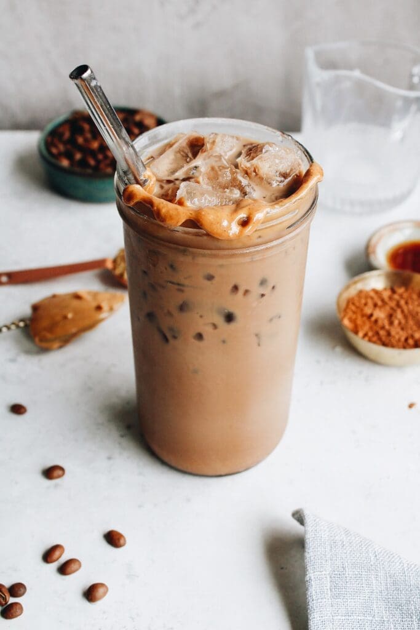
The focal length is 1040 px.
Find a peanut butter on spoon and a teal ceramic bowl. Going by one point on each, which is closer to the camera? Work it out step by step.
Peanut butter on spoon: pixel (70, 316), depth ≈ 58.3 cm
Teal ceramic bowl: pixel (77, 176), depth ≈ 66.7 cm
Compare the depths: 58.3 < 66.7
Closer: peanut butter on spoon
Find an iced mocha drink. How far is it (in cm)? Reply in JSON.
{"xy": [215, 287], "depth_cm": 45.4}
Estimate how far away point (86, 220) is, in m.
0.673
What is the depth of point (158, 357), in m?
0.487
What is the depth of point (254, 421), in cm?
50.8
